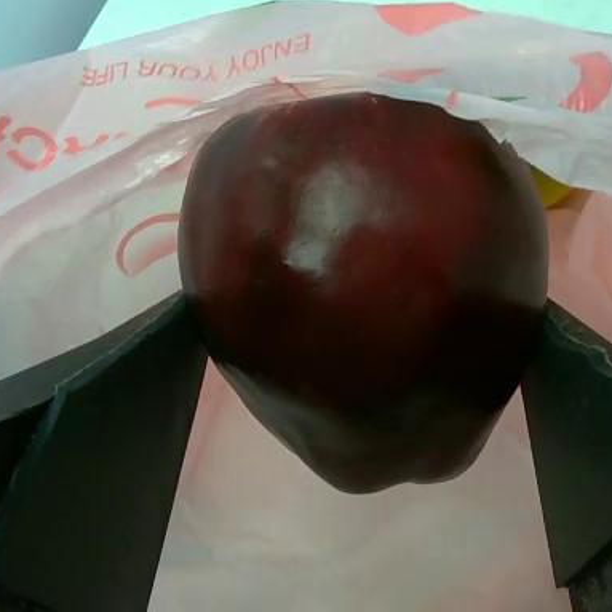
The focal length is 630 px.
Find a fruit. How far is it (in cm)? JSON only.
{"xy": [363, 248], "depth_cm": 10.6}
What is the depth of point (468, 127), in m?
0.12
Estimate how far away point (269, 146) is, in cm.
11.3
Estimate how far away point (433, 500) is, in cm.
26.4
